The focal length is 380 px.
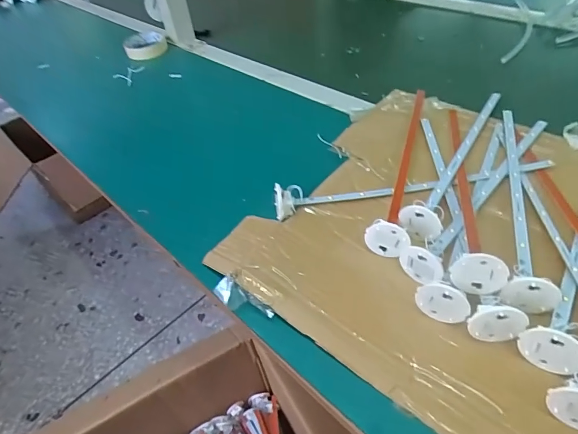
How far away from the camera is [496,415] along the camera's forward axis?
0.841 ft

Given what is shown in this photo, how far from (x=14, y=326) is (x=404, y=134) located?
141.8 cm

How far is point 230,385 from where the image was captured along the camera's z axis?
854mm

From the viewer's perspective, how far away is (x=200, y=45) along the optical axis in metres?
0.741

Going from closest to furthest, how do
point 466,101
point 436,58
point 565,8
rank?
point 466,101 < point 436,58 < point 565,8

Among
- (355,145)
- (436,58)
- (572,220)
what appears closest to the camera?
(572,220)

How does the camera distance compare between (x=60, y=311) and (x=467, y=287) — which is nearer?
(x=467, y=287)

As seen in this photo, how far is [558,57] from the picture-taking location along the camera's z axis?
2.003ft

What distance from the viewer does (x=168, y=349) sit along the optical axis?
1.146 meters

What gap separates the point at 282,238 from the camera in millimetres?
366

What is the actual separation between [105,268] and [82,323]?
21.1 centimetres

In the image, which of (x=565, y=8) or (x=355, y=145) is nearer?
(x=355, y=145)

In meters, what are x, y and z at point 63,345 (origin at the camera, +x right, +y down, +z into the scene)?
(-0.699, 0.397, 1.181)

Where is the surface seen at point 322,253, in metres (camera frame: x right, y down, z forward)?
(0.031, 0.034, 0.353)

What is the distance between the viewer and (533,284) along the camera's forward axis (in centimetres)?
27.6

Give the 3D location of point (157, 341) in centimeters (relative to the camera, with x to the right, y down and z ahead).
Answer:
(-40.1, 38.1, 116.4)

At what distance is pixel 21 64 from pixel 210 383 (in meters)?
1.108

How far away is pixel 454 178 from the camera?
39.0 centimetres

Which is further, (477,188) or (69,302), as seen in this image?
(69,302)

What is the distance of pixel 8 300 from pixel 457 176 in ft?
5.055

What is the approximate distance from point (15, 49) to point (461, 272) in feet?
4.576

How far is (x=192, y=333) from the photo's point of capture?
1.163m

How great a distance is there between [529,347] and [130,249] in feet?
4.577
